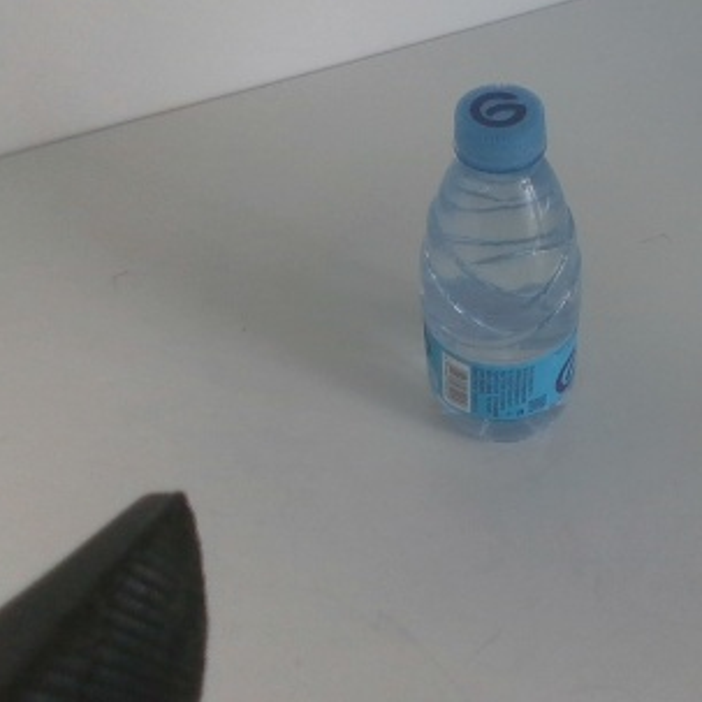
the blue cap est. width:
32mm
the bottle est. width:
63mm
